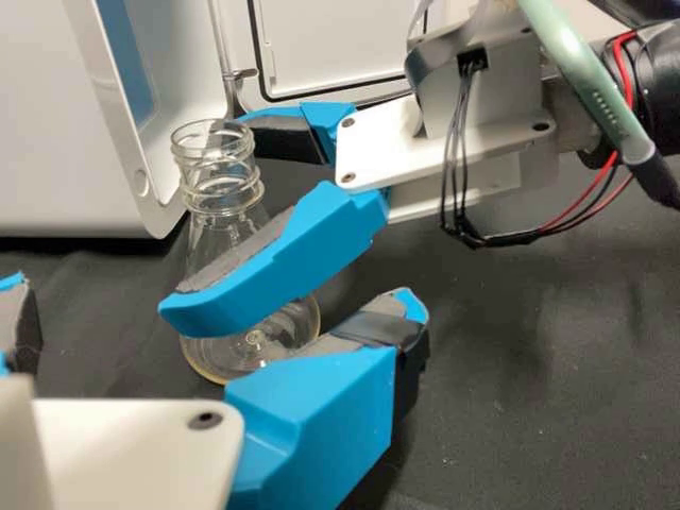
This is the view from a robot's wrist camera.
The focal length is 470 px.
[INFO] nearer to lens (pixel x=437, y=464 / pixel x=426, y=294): pixel x=437, y=464
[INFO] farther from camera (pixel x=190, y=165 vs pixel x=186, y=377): pixel x=186, y=377
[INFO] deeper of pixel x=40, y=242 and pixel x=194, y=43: pixel x=194, y=43
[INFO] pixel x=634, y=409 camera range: 24.5cm
